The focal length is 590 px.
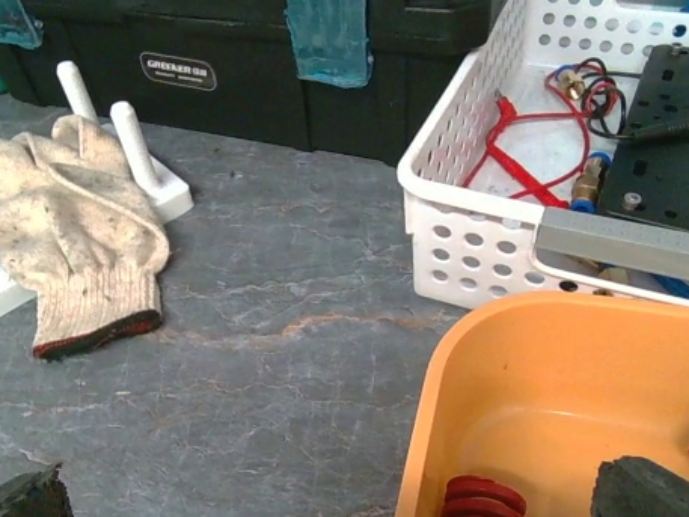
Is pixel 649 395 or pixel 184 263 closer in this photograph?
pixel 649 395

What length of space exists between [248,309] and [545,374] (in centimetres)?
15.3

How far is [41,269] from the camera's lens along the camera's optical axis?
31.8cm

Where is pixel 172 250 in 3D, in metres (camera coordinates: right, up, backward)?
(-0.105, 0.004, -0.351)

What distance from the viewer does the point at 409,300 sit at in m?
0.313

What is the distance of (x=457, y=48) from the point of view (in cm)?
31.6

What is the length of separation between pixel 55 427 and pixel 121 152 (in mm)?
195

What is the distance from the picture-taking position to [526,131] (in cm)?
41.0

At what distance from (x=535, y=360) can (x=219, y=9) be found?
0.858 feet

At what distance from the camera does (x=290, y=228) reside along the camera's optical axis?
36.0 cm

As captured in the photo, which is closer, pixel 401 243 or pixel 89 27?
pixel 401 243

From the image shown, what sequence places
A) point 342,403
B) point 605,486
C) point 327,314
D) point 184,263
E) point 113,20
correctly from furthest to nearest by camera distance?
point 113,20 → point 184,263 → point 327,314 → point 342,403 → point 605,486

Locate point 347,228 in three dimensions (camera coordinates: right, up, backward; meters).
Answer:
(0.001, 0.018, -0.357)

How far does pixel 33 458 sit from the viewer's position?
256mm

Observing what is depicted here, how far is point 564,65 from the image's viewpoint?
464 millimetres

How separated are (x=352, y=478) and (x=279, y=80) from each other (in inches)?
9.70

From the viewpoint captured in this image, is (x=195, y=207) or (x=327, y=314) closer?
(x=327, y=314)

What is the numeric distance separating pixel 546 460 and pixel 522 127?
0.247 metres

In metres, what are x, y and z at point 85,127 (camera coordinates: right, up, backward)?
(-0.172, 0.087, -0.383)

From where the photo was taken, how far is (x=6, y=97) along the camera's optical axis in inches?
19.91

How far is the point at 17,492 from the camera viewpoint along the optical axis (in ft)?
0.259

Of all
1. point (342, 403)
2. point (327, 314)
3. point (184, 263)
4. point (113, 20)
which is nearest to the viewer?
point (342, 403)

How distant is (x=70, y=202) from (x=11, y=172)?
5.1cm
